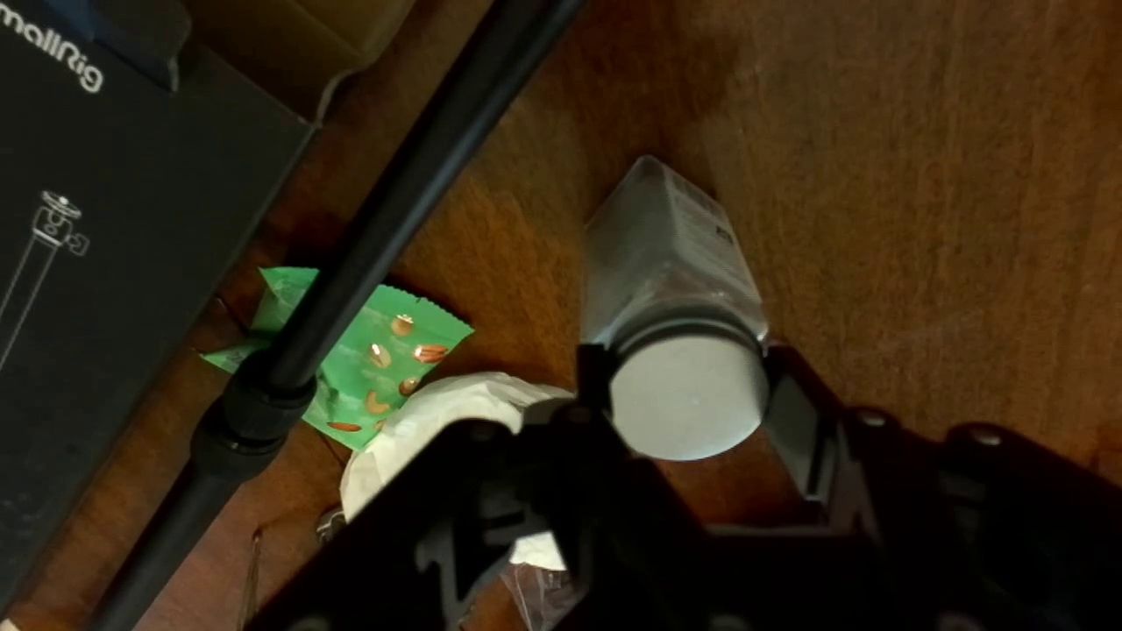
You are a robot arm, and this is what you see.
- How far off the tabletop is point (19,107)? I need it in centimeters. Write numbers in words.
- Seven centimetres.
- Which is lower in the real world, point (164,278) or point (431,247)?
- Point (431,247).
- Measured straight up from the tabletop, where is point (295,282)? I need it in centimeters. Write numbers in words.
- Two centimetres.
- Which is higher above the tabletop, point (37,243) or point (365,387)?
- Point (37,243).
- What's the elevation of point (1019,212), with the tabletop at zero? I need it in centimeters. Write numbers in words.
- Zero centimetres.
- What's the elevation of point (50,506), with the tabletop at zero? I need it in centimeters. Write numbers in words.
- Seven centimetres.
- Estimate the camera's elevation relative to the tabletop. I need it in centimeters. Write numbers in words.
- Twenty-three centimetres.
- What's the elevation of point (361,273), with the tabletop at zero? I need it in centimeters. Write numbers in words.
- Five centimetres.
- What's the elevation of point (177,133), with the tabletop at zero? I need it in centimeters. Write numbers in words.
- Seven centimetres.
